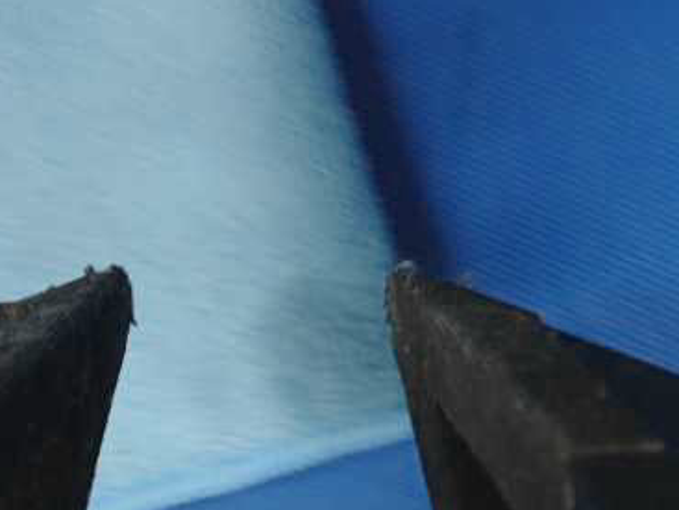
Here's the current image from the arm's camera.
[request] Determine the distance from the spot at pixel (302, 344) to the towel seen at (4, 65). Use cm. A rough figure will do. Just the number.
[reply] 7
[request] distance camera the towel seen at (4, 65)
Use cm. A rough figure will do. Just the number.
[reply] 21
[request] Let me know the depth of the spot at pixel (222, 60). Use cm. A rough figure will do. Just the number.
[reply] 20
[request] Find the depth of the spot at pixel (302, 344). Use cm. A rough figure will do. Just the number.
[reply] 21
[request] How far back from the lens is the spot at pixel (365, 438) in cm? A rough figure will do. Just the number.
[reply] 21
